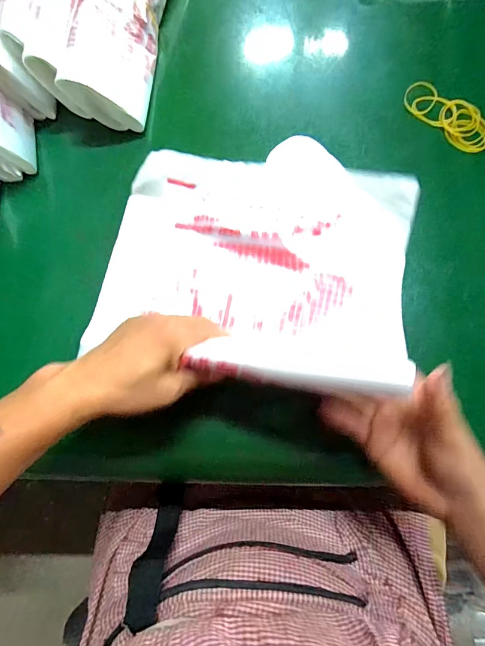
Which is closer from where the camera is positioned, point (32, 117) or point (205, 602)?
point (205, 602)

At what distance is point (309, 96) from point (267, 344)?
0.998ft

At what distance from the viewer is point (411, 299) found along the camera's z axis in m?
0.365

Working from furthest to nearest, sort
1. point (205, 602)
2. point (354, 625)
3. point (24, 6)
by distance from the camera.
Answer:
point (24, 6) > point (205, 602) > point (354, 625)

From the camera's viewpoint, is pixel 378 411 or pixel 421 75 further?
pixel 421 75

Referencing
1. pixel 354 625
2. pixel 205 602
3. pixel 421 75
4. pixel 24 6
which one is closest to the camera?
pixel 354 625

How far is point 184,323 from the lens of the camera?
0.270 metres

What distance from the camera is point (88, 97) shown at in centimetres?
39.8

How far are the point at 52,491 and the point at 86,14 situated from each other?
3.298 feet

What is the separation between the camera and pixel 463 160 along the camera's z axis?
40.5 cm

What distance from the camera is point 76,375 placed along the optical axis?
0.815 feet

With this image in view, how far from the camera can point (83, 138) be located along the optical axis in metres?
0.445

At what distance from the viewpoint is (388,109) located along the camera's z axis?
1.382 ft

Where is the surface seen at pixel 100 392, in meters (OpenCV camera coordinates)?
(-0.096, 0.047, 0.246)

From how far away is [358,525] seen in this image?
417mm

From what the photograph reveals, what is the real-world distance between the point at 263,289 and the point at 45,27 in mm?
358

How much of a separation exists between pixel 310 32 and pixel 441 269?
339 mm

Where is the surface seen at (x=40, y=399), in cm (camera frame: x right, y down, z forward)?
(-13.2, 5.0, 23.6)

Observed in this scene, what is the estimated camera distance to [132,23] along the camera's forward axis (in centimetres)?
42.0

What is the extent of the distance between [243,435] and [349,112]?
0.403 meters

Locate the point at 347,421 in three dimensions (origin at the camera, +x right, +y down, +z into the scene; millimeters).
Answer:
(91, 86, 313)

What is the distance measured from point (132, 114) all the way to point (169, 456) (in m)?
0.394

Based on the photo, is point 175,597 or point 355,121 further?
point 355,121
